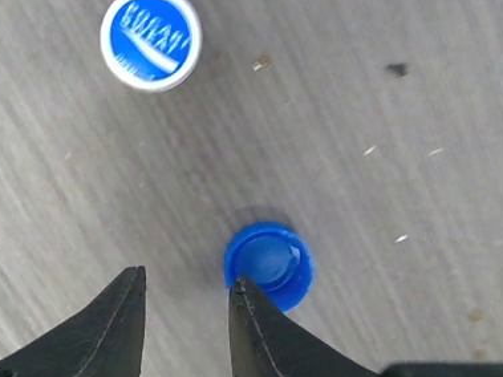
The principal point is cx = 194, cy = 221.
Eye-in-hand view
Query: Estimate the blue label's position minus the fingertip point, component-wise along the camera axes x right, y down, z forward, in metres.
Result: (-0.010, -0.073, 0.001)
